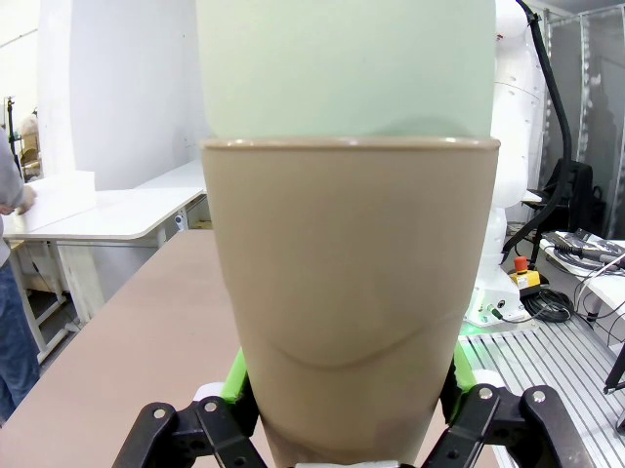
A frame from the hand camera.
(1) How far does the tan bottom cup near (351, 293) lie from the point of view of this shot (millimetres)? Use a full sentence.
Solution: From the lens, the tan bottom cup near (351, 293) is about 74 mm away.
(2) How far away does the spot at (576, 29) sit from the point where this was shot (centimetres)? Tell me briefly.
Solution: The spot at (576, 29) is at a depth of 225.0 cm.
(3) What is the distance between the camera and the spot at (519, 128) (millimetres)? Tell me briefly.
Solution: The spot at (519, 128) sits 576 mm from the camera.
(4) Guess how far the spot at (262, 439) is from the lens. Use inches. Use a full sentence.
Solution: The distance between the lens and the spot at (262, 439) is 13.5 in.
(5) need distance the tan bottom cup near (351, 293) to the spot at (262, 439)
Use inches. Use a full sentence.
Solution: The 3D distance between the tan bottom cup near (351, 293) and the spot at (262, 439) comes to 13.6 in.
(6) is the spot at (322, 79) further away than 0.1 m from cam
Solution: no
